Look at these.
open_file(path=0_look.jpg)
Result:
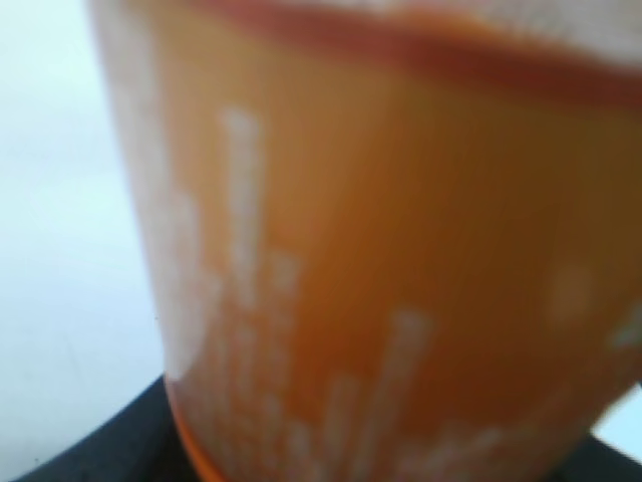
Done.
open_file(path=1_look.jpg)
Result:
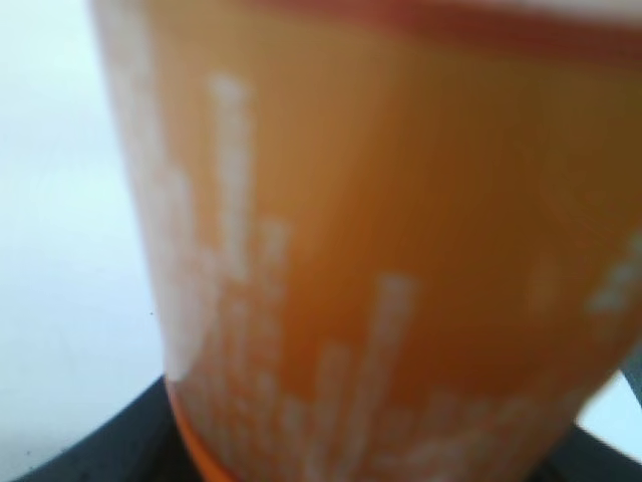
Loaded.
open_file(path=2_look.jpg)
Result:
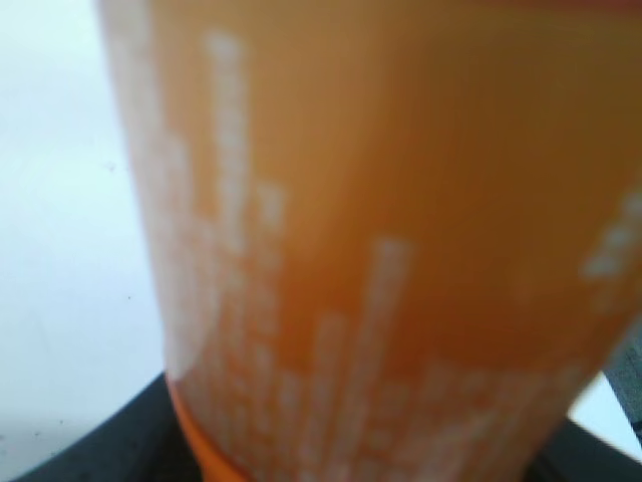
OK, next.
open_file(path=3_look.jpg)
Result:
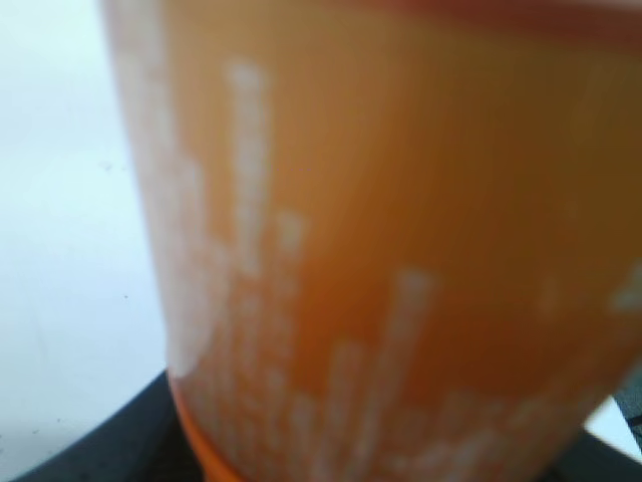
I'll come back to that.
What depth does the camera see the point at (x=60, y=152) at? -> 23 cm.
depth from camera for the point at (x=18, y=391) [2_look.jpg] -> 16 cm.
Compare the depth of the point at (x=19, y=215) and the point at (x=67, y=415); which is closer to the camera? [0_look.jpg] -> The point at (x=67, y=415).
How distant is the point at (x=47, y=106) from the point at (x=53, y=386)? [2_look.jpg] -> 15 cm.
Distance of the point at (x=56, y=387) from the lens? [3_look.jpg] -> 16 cm.
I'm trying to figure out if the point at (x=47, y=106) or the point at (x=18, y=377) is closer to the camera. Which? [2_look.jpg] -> The point at (x=18, y=377).
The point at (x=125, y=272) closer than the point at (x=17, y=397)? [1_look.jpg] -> Nope.
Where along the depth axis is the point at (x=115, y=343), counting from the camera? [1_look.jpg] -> 19 cm.
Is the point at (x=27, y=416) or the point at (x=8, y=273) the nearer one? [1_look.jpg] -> The point at (x=27, y=416).
